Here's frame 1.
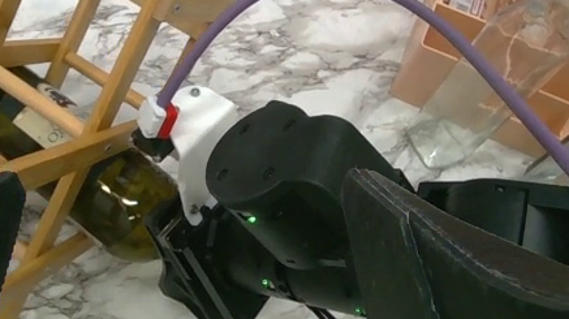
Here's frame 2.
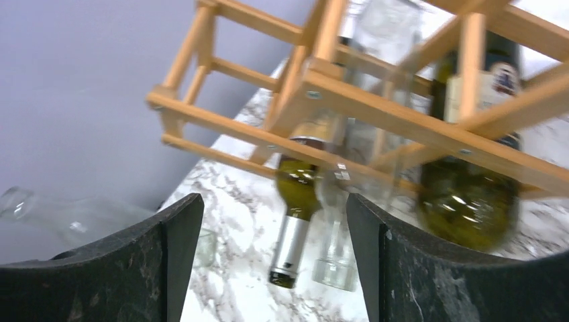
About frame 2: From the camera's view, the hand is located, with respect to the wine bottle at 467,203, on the left.
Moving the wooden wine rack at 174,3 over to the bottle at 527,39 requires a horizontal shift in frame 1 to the right.
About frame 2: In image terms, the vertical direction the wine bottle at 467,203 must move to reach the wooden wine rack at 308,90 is up.
